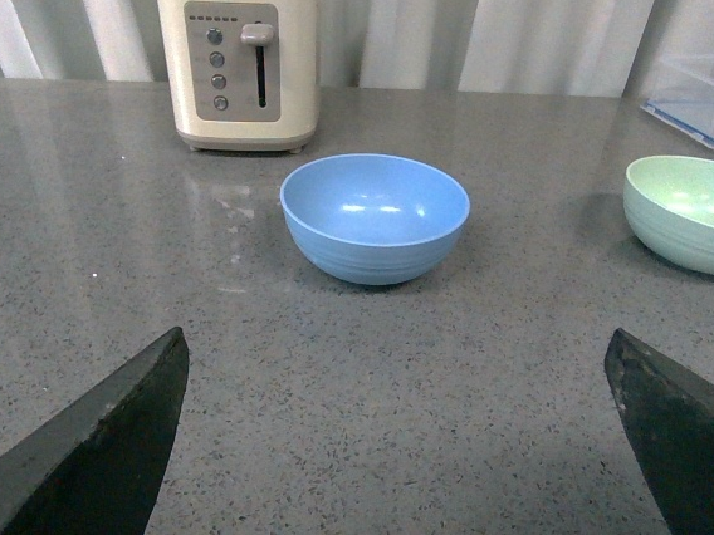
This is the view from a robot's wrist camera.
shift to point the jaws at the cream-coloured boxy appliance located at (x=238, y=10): 10 cm to the left, 2 cm up
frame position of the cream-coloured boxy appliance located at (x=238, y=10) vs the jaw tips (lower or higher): higher
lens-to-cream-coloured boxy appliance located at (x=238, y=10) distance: 45 cm
